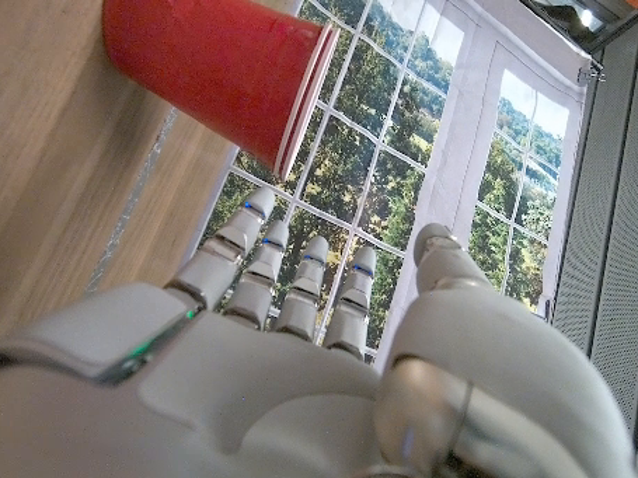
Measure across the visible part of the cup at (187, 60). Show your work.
True size ~ 12.9 cm
Edges: (103, 30), (313, 105)
Size in pixels = sqrt((313 - 103)**2 + (105 - 30)**2) = 223 px
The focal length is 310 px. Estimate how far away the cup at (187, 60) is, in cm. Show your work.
Distance = focal length * true size / size in pixels = 310 * 12.9 / 223 = 17.9 cm
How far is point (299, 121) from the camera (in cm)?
18.8
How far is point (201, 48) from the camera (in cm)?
18.1
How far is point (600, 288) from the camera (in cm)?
141.8
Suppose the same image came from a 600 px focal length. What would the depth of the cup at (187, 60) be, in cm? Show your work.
Distance = focal length * true size / size in pixels = 600 * 12.9 / 223 = 34.7 cm
